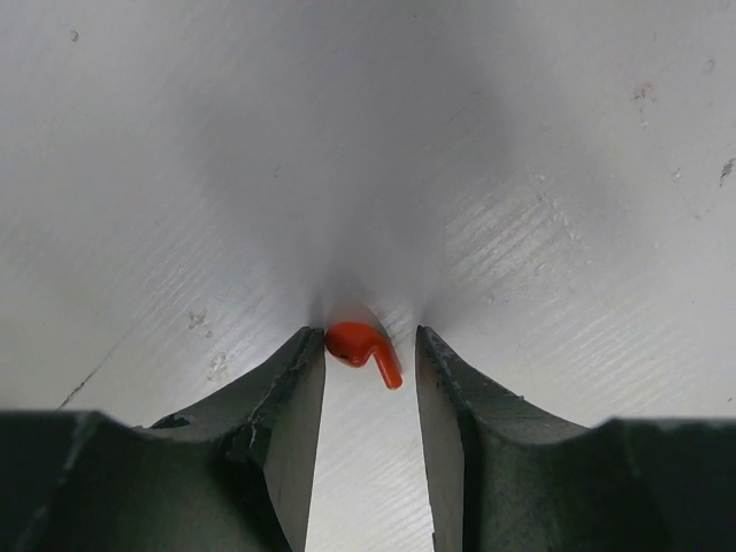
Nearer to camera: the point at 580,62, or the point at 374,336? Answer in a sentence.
The point at 580,62 sits closer.
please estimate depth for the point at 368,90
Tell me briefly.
Around 0.116 meters.
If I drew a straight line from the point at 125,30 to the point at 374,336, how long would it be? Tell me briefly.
approx 0.108 meters
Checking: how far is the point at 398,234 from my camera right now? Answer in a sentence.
The depth is 0.134 meters.
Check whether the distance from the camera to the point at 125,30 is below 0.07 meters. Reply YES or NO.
NO.
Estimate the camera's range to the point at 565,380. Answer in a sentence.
The depth is 0.159 meters.
